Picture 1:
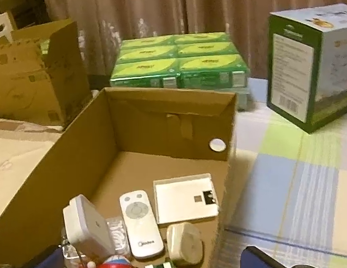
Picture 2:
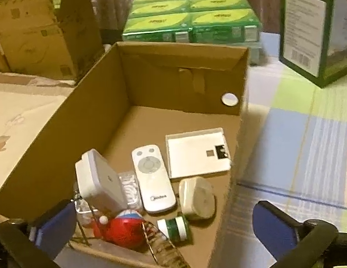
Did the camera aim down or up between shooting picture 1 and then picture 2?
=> down
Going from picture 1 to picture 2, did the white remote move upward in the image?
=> yes
